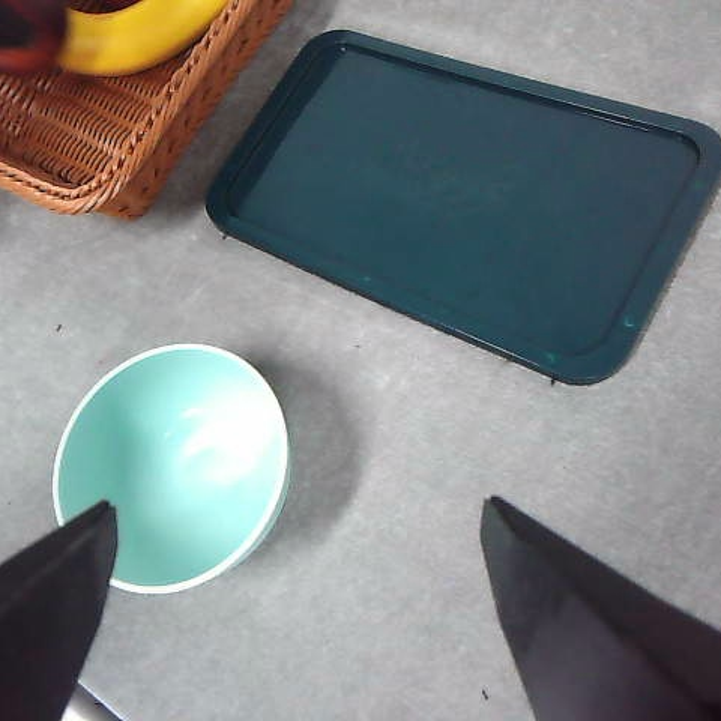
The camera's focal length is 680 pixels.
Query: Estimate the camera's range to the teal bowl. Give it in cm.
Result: approx. 37.9 cm
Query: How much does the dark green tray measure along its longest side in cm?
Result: approx. 26.9 cm
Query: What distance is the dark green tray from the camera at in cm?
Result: approx. 38.9 cm
